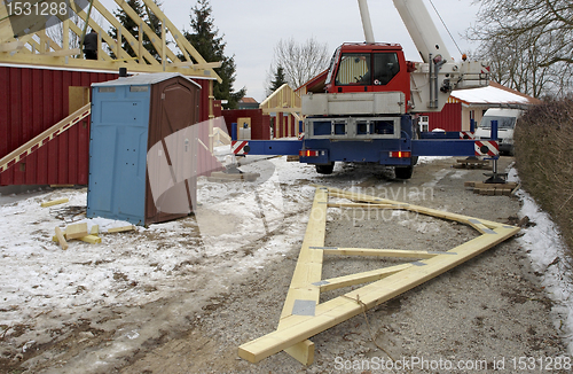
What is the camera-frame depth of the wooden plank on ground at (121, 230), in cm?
632.4
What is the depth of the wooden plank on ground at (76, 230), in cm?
586.3
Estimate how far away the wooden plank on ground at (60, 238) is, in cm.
568.0
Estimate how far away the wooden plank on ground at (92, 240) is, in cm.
584.8
